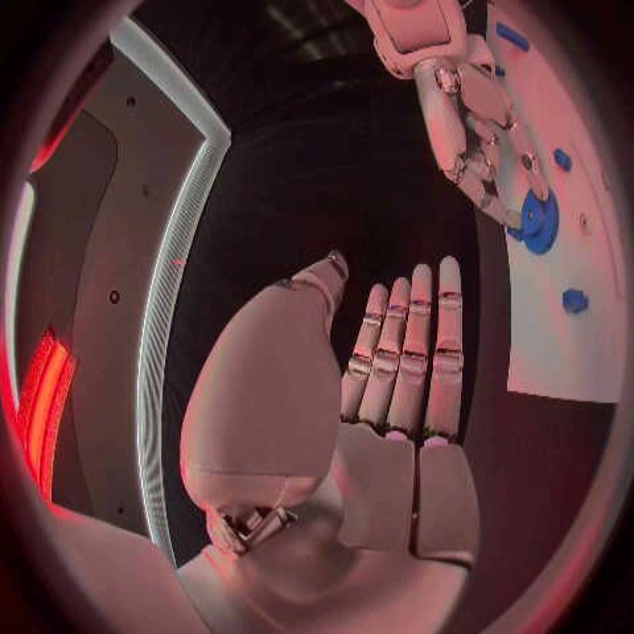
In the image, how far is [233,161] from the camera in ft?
3.616

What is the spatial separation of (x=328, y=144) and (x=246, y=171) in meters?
0.582

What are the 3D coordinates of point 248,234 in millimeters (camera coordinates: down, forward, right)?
(-342, 845, -363)

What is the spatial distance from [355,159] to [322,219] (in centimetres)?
31.3

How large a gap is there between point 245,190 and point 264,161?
0.659 ft

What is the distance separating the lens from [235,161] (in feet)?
3.562

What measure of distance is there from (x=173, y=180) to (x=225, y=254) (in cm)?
80.5

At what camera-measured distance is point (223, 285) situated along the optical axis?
0.840 meters

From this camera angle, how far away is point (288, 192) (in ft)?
2.643

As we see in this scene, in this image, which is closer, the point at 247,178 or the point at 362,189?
the point at 362,189

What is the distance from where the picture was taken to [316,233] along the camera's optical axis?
2.308ft

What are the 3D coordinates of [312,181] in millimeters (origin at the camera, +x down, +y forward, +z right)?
(-523, 767, -33)

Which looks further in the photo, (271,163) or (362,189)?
(271,163)

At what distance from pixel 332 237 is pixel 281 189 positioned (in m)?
0.400

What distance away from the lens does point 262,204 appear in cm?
85.7

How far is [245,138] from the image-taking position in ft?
3.739

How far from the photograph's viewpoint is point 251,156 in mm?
1017

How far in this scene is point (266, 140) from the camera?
39.41 inches

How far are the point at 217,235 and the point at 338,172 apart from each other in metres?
0.765

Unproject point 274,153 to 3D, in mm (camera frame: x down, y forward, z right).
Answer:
(-826, 928, -285)
